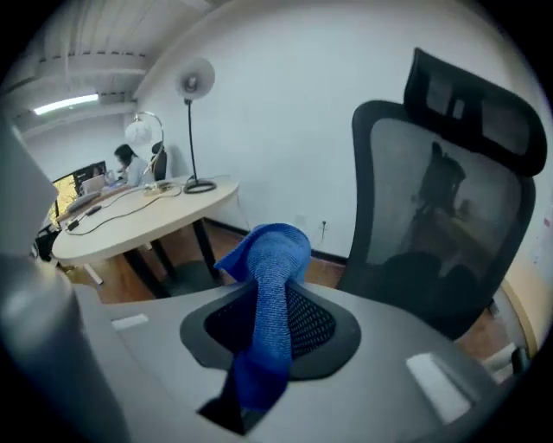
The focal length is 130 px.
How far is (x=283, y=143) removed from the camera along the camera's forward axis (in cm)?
81.7

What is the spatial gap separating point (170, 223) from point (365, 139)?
476mm

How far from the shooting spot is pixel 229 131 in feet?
3.11

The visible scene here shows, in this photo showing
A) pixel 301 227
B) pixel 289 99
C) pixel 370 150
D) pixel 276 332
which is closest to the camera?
pixel 276 332

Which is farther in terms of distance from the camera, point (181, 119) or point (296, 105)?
point (181, 119)

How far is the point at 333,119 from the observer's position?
0.63m

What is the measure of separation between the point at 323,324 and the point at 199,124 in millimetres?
1625

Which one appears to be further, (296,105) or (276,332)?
(296,105)

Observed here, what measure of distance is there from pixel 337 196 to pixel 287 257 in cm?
82.5

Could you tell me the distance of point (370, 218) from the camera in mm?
196

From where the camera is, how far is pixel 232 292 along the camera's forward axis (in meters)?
0.08

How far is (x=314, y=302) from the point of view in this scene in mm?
68

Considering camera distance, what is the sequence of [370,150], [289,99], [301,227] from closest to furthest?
[370,150], [289,99], [301,227]

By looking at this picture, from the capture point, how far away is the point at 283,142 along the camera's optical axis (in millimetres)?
815

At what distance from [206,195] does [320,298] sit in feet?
1.60

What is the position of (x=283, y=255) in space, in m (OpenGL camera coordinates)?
(0.006, -0.032, -0.110)

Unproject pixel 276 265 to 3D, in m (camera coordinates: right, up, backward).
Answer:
(0.000, -0.039, -0.105)

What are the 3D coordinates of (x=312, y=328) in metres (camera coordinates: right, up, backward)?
(0.022, -0.068, -0.065)

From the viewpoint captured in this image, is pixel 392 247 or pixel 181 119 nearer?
pixel 392 247

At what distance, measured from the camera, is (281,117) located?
745 millimetres

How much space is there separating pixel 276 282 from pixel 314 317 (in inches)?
1.59

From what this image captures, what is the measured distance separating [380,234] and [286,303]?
0.670 feet

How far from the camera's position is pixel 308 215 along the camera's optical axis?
0.96 metres
